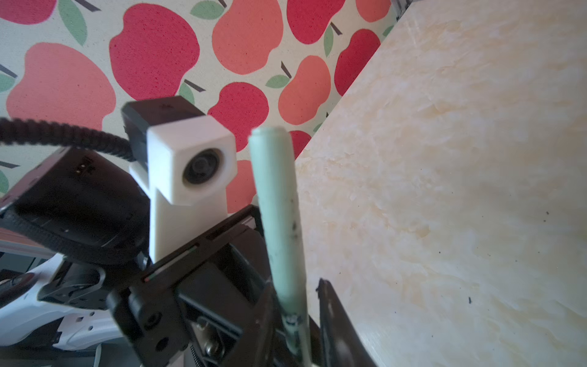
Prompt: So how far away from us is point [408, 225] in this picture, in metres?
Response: 0.315 m.

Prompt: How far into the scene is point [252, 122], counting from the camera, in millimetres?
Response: 564 mm.

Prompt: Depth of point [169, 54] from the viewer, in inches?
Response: 17.0 in.

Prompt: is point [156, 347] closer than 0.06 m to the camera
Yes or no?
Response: No.

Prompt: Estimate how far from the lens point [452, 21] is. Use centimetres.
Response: 42.3 cm.

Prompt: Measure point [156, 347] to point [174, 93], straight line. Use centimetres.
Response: 48.2 cm.

